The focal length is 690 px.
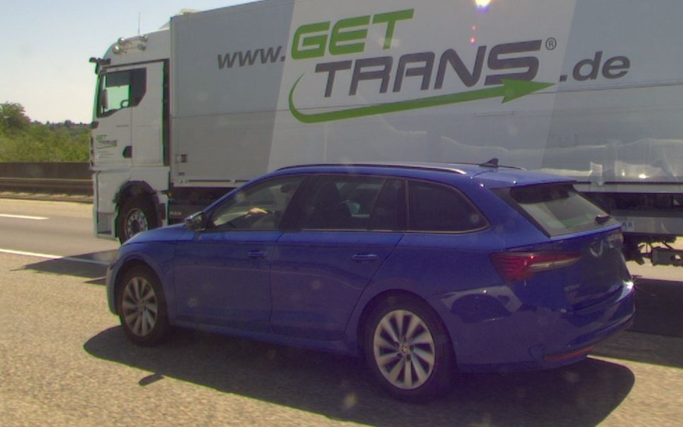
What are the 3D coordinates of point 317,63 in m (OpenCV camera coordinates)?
(-0.29, -1.85, 8.93)

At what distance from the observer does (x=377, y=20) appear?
27.5ft

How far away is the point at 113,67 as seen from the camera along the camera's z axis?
12043 millimetres

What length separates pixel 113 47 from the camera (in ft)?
39.9

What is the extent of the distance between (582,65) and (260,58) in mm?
4415

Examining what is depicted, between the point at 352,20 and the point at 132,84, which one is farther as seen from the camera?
the point at 132,84

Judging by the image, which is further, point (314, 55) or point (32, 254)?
point (32, 254)

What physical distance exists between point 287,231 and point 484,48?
3679 mm

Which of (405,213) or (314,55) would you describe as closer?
(405,213)

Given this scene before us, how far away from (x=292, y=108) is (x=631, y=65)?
461cm

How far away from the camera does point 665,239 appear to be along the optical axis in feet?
21.3

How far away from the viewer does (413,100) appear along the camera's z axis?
26.5 feet

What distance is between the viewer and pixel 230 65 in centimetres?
1013

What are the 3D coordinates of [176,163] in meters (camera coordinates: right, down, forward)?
(-2.46, -0.74, 11.01)

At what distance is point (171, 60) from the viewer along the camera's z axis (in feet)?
35.7

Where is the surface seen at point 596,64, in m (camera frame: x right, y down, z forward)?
(2.57, -1.44, 6.63)

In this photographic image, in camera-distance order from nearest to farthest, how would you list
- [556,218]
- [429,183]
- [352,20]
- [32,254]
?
[556,218] → [429,183] → [352,20] → [32,254]

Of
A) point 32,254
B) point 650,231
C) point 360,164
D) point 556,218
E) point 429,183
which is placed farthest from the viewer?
point 32,254

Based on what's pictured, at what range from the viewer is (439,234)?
4218mm

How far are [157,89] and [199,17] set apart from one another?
1421mm

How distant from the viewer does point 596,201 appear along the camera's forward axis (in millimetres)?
4742

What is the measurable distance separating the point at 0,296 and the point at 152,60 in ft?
14.1

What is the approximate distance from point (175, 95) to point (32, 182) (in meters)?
22.0
